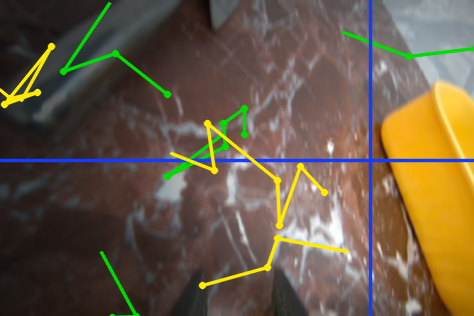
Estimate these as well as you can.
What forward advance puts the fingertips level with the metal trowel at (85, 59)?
4.5 cm
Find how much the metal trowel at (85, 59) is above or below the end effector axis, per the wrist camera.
up by 8.2 cm
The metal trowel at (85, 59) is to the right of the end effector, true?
no
